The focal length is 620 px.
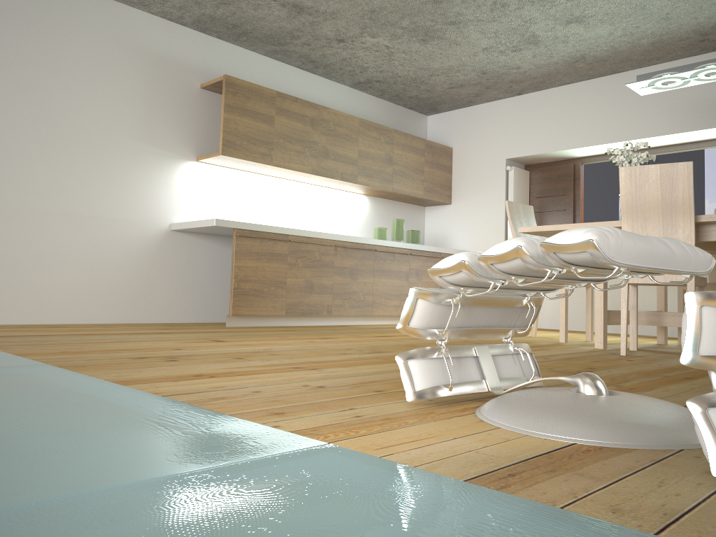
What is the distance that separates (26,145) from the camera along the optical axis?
13.9 ft

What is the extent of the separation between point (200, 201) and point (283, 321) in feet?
4.05

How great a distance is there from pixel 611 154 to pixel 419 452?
5.86 metres

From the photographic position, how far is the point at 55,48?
440 cm

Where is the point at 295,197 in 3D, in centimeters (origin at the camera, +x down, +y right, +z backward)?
(-50, -60, -595)

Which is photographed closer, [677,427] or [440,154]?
[677,427]

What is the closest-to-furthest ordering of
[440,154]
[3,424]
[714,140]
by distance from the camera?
1. [3,424]
2. [714,140]
3. [440,154]

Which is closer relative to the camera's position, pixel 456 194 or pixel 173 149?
pixel 173 149

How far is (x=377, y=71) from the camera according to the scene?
6.03 meters

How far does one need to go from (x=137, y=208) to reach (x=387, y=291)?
239cm

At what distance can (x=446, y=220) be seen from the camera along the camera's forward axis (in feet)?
23.4

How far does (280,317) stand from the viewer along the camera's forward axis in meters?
5.06

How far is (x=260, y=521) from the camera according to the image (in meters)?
0.74

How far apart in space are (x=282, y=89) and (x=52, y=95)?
83.3 inches

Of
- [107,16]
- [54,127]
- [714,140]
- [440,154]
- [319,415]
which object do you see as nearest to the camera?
[319,415]

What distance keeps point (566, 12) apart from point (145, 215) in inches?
141

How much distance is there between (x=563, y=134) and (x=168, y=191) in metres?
3.85

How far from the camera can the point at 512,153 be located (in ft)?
21.7

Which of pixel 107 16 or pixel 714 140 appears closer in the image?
pixel 107 16

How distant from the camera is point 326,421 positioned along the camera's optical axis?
52.7 inches

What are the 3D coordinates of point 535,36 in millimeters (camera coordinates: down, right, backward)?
(-1760, 1459, -5101)

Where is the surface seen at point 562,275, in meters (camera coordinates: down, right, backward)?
(0.06, 0.49, -1.49)

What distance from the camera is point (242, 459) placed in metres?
1.02
